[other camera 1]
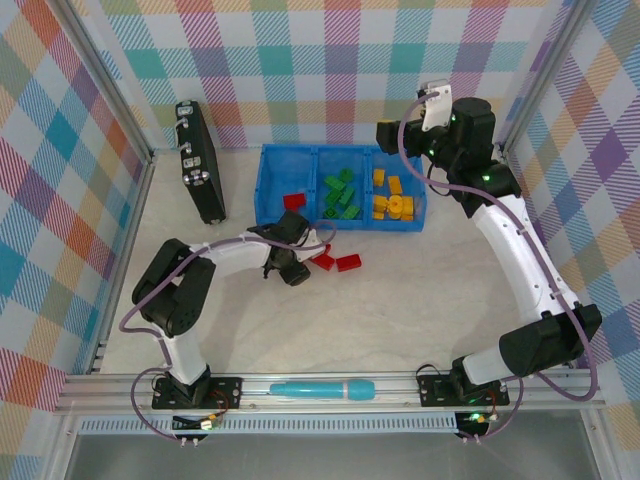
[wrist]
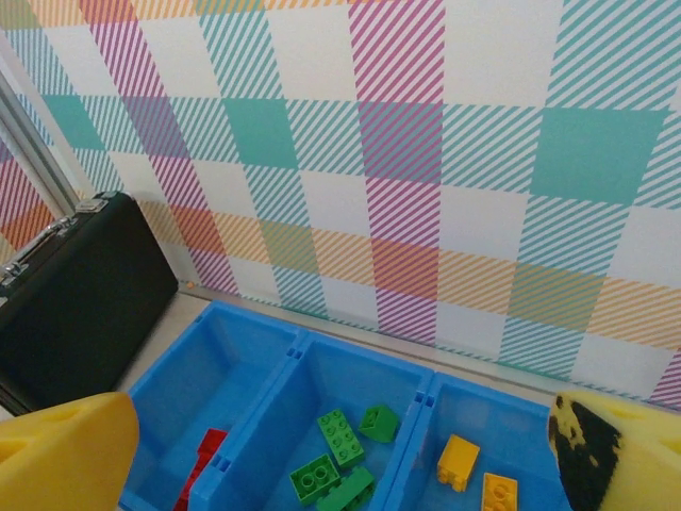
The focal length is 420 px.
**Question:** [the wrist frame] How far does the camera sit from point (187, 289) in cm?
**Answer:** Approx. 78.4 cm.

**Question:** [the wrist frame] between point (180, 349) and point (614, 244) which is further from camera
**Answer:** Point (180, 349).

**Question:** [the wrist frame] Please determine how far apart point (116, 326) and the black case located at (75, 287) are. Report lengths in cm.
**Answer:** Approx. 9.7 cm.

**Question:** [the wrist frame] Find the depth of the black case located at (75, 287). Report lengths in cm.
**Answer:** Approx. 52.1 cm.

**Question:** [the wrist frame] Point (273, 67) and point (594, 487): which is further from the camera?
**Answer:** Point (273, 67).

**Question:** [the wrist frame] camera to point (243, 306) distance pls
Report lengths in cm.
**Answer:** Approx. 73.5 cm.

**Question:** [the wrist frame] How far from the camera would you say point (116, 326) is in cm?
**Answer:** Approx. 59.6 cm.

